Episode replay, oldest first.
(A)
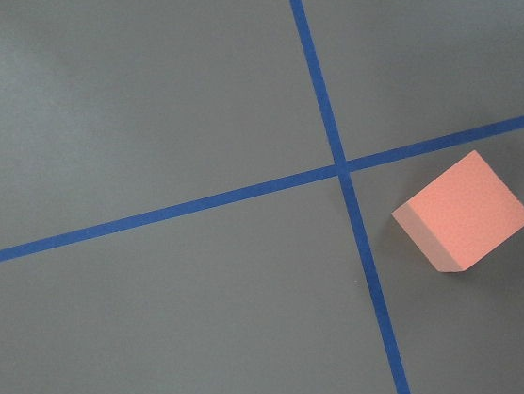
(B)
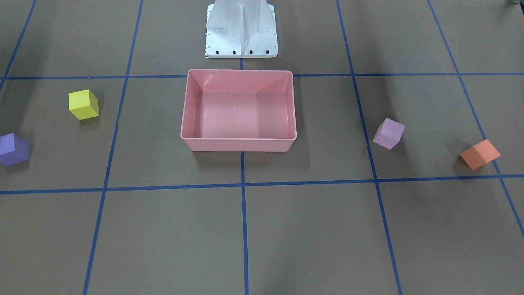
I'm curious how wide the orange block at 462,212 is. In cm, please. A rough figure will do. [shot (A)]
8 centimetres
